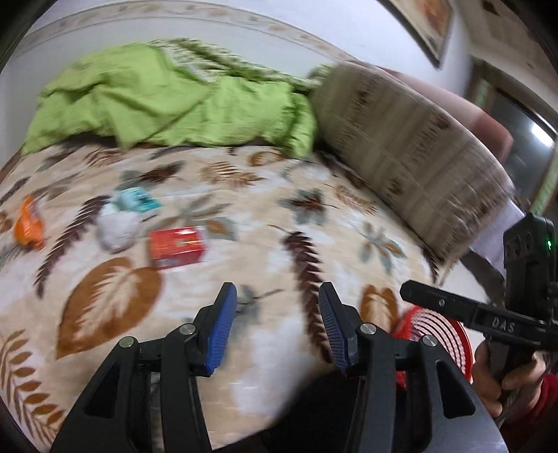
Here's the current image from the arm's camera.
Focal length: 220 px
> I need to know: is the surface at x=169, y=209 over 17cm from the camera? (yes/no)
Yes.
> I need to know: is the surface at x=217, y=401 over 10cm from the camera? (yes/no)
Yes.
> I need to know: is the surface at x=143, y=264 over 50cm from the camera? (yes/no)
No.
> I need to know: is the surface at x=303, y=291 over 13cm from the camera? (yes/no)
Yes.
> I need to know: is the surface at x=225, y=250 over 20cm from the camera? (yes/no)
Yes.
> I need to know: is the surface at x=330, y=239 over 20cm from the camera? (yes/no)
Yes.
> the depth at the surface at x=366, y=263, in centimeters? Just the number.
36.6
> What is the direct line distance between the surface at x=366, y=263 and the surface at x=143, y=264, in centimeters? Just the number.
36.2
